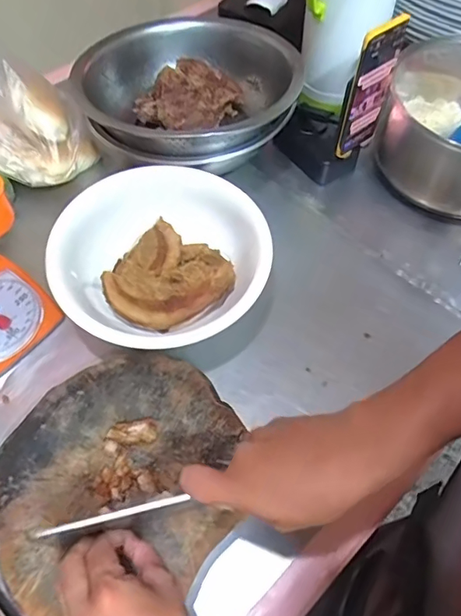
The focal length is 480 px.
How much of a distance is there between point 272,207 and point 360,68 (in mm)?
201

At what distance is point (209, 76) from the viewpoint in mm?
725

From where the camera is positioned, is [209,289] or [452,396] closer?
[452,396]

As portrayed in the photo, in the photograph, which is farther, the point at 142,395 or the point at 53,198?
the point at 53,198

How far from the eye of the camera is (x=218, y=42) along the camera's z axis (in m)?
0.754

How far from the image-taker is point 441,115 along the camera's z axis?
732 millimetres

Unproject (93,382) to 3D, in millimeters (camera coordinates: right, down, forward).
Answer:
(-143, 77, 498)

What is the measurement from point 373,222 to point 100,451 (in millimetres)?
456

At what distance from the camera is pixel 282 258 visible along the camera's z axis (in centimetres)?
61.9

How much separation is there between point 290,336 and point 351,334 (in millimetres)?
74

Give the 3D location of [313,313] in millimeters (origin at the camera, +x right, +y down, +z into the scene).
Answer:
(102, 6, 588)

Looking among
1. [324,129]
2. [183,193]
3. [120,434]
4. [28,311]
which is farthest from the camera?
[324,129]

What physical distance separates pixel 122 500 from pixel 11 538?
9.9 centimetres

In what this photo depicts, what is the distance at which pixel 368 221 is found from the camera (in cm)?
65.9

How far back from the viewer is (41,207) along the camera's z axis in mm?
707

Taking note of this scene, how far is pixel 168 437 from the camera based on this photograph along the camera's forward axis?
1.529ft

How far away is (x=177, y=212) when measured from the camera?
612 millimetres

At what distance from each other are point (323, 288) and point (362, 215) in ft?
0.442

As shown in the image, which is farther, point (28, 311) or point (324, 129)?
point (324, 129)

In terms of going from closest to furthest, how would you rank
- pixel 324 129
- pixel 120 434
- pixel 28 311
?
pixel 120 434
pixel 28 311
pixel 324 129

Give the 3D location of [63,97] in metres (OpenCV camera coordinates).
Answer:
(-0.238, -0.299, 0.682)

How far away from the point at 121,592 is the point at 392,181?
0.583 metres

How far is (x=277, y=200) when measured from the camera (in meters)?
0.677
